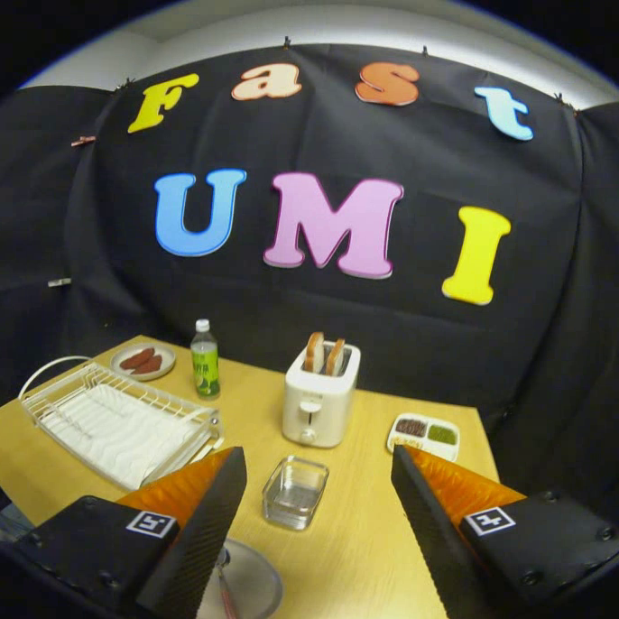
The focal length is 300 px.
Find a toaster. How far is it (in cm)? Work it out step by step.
Position in the image: (318, 393)
Opposite edges: (286, 386), (351, 399)
Span in the image = √((351 − 286)² + (399 − 386)²) = 66 px
Actual span ≈ 11.6 cm
Distance from the camera = focal length × actual span ÷ span in the image = 300 × 11.6 ÷ 66 = 52.7 cm
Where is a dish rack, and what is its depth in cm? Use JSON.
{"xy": [137, 431], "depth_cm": 46.6}
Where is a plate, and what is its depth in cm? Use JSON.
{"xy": [137, 348], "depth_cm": 79.9}
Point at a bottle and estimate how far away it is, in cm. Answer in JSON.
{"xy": [205, 348], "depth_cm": 60.2}
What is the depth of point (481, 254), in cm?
71.3
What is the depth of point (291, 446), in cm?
52.9
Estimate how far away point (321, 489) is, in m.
0.386
